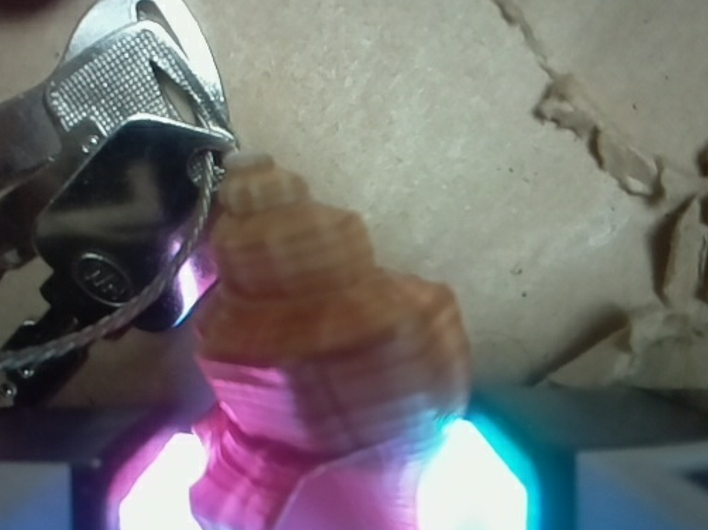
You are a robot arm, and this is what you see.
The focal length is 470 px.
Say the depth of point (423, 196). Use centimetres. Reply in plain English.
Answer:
The camera's distance to point (423, 196) comes out to 6.4 centimetres.
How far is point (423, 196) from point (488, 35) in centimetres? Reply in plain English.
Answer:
A string stretched from point (423, 196) to point (488, 35) would measure 2.2 centimetres.
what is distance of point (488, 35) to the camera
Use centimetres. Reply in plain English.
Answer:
Measured from the camera, point (488, 35) is 6.2 centimetres away.
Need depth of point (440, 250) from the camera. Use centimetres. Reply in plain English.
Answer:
The camera is separated from point (440, 250) by 6.5 centimetres.
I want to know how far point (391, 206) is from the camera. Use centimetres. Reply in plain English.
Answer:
The distance between the lens and point (391, 206) is 6.3 centimetres.
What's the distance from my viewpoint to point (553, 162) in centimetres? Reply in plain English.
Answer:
The z-distance from the camera to point (553, 162) is 6.5 centimetres.
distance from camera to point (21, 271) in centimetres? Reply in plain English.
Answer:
The camera sees point (21, 271) at a depth of 5.7 centimetres.
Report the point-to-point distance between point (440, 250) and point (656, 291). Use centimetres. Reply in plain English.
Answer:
Point (656, 291) lies at a distance from point (440, 250) of about 3.2 centimetres.
